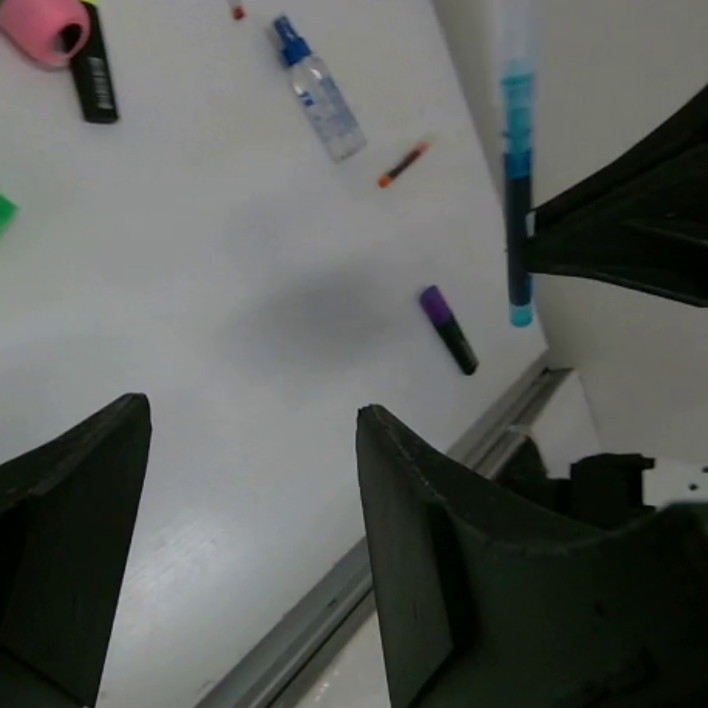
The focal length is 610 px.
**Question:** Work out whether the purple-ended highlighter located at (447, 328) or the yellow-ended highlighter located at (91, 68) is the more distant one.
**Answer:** the purple-ended highlighter

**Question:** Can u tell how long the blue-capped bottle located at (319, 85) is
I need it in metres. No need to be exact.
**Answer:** around 0.13 metres

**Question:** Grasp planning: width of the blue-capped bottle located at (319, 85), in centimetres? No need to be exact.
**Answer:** around 3 centimetres

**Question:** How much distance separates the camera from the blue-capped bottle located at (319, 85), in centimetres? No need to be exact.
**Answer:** around 52 centimetres

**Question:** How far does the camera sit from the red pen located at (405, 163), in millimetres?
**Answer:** around 633 millimetres

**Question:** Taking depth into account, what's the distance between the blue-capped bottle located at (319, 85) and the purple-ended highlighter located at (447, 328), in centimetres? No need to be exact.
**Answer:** around 26 centimetres

